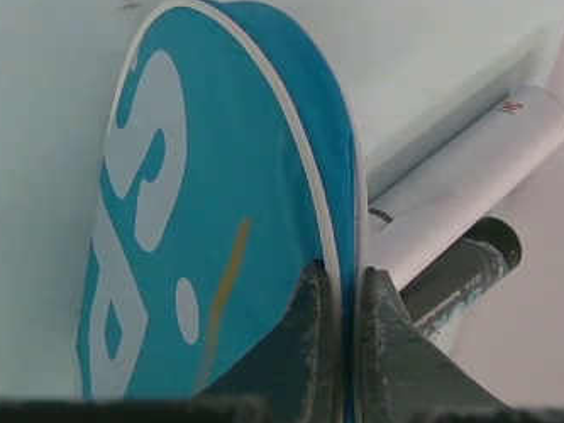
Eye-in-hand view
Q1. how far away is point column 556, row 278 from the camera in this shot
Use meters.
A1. 0.749 meters

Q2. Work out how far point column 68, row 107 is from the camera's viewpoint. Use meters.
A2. 0.294 meters

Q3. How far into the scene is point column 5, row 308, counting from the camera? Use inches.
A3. 13.1 inches

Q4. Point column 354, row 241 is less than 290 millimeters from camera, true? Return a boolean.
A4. True

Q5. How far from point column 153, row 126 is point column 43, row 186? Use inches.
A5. 3.3 inches

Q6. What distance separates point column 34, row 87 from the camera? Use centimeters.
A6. 27.9 centimeters

